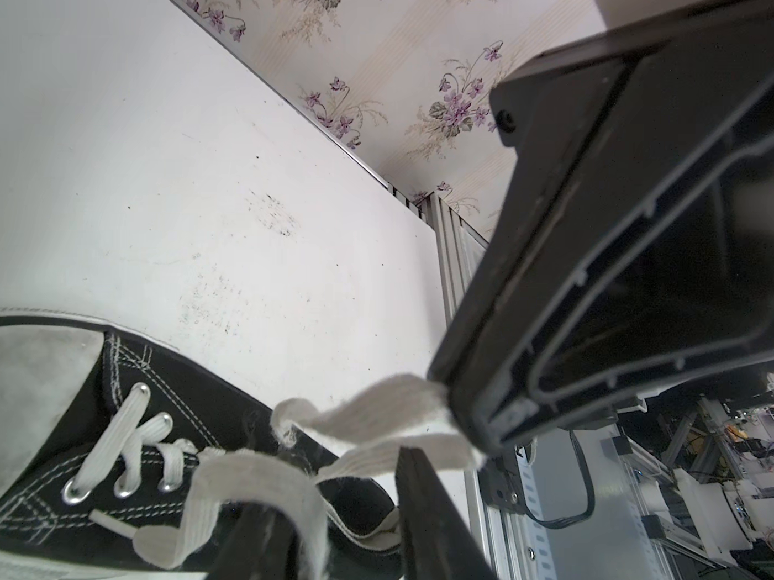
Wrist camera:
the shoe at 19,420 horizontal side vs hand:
left
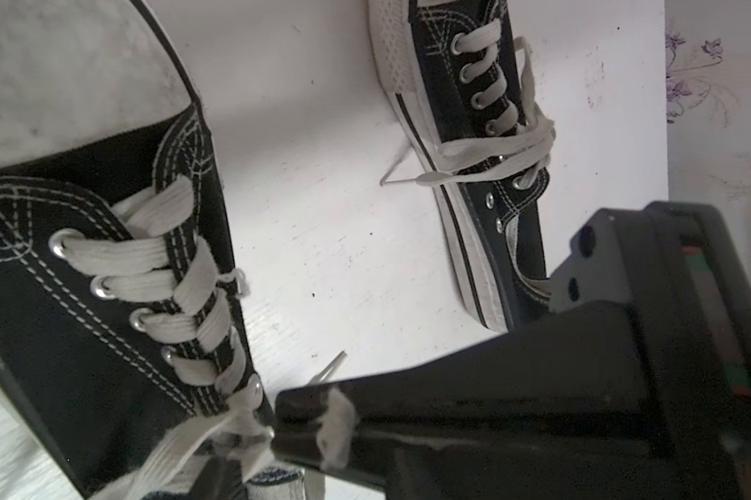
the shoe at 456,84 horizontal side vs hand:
right
